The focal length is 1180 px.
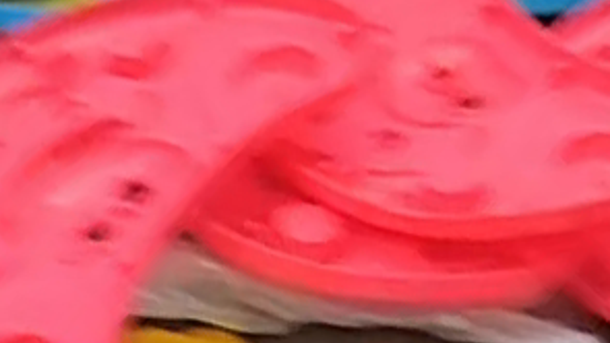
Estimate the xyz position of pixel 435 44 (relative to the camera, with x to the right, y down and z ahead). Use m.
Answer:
(0.083, -0.081, 0.758)

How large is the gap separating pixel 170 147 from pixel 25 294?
113 millimetres

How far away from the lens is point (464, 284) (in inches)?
24.71

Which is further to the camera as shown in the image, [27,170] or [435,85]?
[435,85]

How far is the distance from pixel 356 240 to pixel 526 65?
16.4 cm

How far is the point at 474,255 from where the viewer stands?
0.636m

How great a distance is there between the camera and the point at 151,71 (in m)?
0.658

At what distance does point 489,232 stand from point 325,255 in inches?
3.43

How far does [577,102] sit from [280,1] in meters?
0.180

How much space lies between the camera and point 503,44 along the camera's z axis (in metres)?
0.729

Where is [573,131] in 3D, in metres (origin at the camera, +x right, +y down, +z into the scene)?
(0.153, -0.023, 0.675)

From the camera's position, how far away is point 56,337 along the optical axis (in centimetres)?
54.9

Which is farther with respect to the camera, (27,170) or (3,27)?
(3,27)

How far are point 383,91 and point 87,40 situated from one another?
0.175 metres

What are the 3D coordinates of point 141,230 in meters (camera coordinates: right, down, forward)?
(-0.085, 0.031, 0.608)

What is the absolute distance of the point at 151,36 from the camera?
0.674 meters

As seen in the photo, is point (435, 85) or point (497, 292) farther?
point (435, 85)

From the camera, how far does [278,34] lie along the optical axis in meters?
0.651

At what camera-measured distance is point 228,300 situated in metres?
0.614

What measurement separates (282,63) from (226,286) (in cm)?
12.9

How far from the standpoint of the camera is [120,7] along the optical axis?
69.9cm
